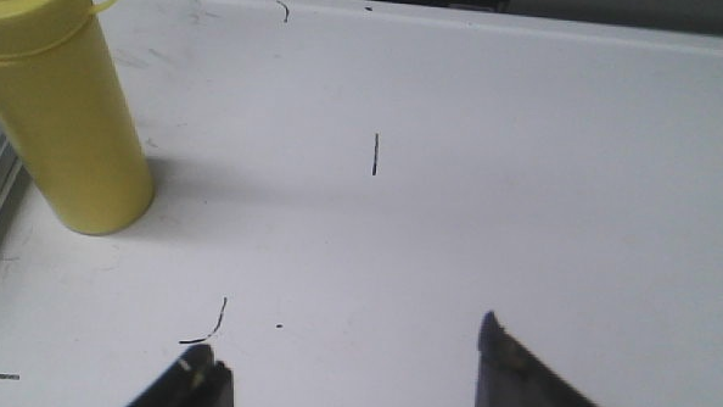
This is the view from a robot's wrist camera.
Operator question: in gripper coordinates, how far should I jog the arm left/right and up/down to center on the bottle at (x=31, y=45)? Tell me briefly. It's 13.3 centimeters left and 5.0 centimeters up.
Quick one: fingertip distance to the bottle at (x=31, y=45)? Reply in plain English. Straight-line range from the fingertips to the bottle at (x=31, y=45): 21.7 centimeters.
